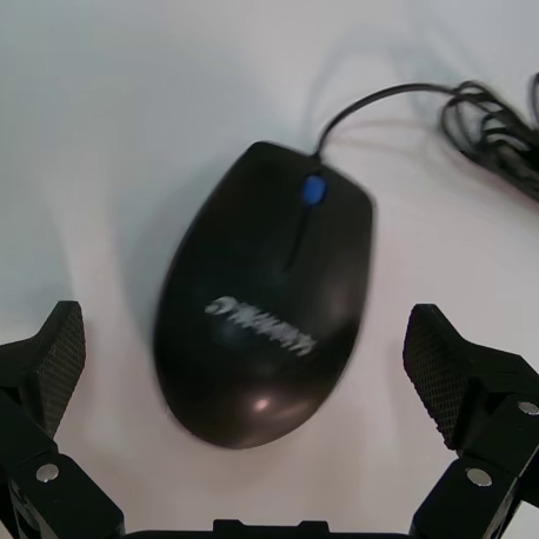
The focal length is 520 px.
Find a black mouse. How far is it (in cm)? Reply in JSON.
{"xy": [264, 291], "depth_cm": 13.9}
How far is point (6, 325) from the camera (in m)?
0.150
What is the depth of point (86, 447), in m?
0.143
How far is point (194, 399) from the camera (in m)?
0.137
